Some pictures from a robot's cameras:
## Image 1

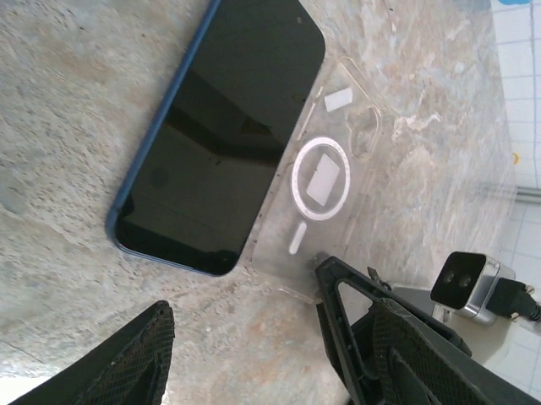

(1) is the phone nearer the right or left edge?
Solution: left
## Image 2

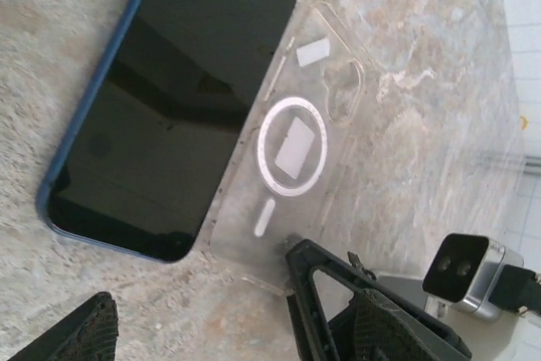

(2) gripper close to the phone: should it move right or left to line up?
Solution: left
